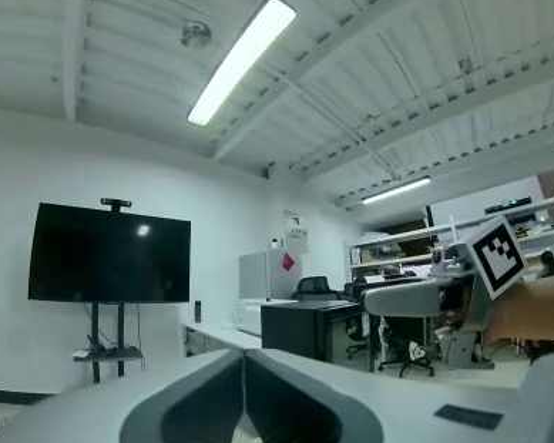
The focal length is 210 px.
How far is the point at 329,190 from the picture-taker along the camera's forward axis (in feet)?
23.503

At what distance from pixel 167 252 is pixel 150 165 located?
1894mm

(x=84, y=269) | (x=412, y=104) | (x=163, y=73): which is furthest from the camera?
(x=412, y=104)

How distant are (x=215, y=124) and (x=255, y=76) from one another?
4.288 feet

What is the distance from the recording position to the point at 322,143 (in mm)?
4683

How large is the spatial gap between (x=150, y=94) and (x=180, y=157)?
1.305 metres

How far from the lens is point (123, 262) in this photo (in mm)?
2133

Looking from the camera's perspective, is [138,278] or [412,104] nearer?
[138,278]

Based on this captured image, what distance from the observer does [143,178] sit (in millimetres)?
3275

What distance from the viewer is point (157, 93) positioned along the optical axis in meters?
2.895

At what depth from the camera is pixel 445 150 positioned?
4768 millimetres

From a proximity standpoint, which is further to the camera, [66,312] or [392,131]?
[392,131]

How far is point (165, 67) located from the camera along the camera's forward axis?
2.489 meters

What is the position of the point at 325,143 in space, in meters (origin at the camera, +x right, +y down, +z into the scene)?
(1.089, -1.742, 4.691)

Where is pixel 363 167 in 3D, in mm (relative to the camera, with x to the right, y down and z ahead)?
(2375, -1482, 5726)

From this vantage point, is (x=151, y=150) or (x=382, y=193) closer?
(x=151, y=150)

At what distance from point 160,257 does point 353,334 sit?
2.305m

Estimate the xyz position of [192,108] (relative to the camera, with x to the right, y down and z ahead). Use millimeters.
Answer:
(-1019, -1431, 2426)

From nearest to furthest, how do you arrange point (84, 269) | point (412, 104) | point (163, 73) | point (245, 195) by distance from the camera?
point (84, 269) → point (163, 73) → point (412, 104) → point (245, 195)

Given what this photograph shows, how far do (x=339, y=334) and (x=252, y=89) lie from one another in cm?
347.4

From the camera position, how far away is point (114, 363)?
7.072 ft

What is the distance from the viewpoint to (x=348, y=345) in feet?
4.003

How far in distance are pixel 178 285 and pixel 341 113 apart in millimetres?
3940
